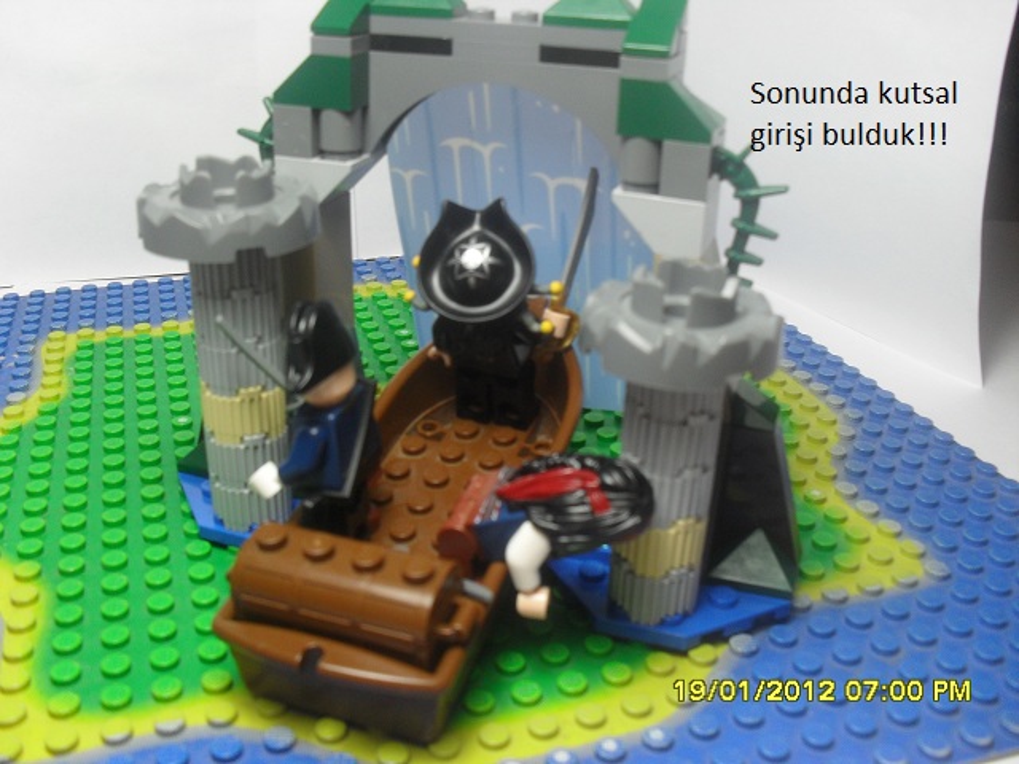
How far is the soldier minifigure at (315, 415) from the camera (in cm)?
17.4
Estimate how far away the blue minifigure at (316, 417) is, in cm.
17.4
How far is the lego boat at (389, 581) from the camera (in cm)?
19.6
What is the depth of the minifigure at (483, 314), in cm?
20.6
